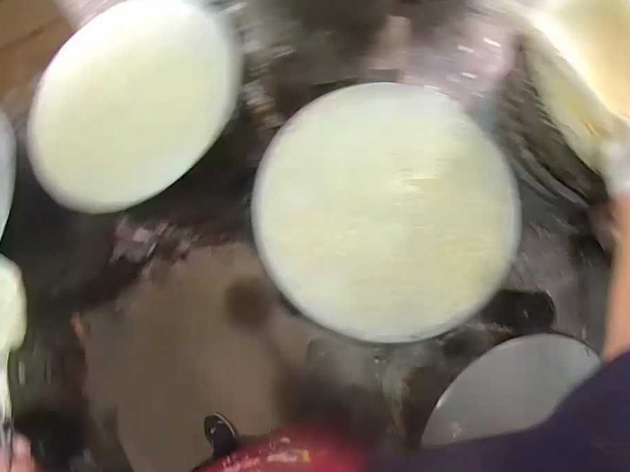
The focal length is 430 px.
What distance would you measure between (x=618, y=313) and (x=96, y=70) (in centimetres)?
76.1

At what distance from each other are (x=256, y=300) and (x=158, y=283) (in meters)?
0.318

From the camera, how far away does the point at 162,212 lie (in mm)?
1006

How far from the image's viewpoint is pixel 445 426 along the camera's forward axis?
54.3 centimetres

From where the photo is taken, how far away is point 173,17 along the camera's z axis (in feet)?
1.935

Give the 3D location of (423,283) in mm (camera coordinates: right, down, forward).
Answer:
(149, 66, 571)

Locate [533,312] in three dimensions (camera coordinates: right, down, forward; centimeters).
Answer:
(45.9, 15.9, 80.4)

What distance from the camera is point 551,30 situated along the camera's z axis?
60.1cm

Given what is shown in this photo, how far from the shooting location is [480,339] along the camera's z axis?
0.683 metres

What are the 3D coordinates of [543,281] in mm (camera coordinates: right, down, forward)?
(806, 156, 1347)

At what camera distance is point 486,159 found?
617 millimetres

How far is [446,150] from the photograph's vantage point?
2.019 ft

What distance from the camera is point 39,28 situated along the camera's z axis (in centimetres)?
132.2

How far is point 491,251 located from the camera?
58.8 cm
